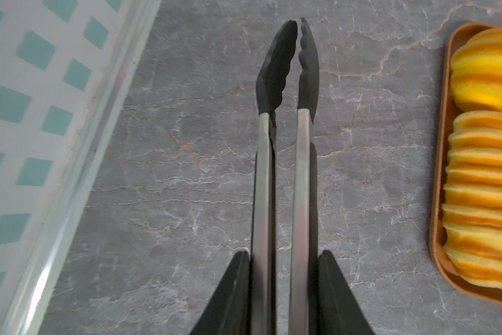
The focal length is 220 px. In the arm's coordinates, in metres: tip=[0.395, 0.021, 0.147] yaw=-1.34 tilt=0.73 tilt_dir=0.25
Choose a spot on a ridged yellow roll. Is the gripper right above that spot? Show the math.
Ridged yellow roll: at (493, 65)
Spot straight below the gripper: (280, 267)
Error right in the image ≈ 0.203 m
Error up in the image ≈ 0.142 m
Image right, in the arm's axes = (cos(yaw), sin(yaw)) = (cos(-1.34), sin(-1.34)) = (0.229, -0.973)
Image up, in the arm's axes = (-sin(yaw), cos(yaw)) = (0.973, 0.229)
Move = error right × image right + error up × image up = 0.203 × (0.229, -0.973) + 0.142 × (0.973, 0.229) = (0.185, -0.165) m
Target = tip + move = (0.395, 0.021) + (0.185, -0.165) = (0.580, -0.144) m
Length of the move = √(0.185² + (-0.165)²) = 0.248 m
Lined up (within 0.02 m)? 0.248 ≥ 0.02, so no
